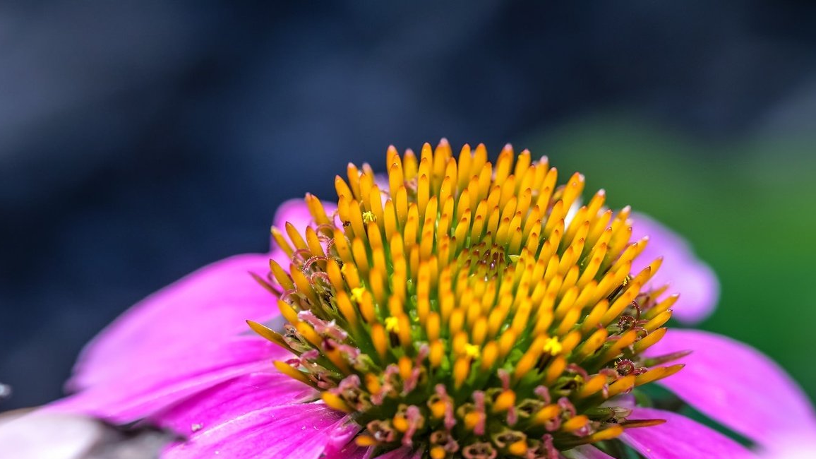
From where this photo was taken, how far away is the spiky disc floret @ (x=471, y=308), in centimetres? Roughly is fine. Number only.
15
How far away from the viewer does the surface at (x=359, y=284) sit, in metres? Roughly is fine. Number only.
0.15
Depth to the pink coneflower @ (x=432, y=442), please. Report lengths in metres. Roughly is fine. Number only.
0.14
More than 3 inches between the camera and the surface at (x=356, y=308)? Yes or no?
yes
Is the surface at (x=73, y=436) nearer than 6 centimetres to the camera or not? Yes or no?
no
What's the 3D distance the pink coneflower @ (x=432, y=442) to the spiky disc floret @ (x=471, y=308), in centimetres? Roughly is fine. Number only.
1
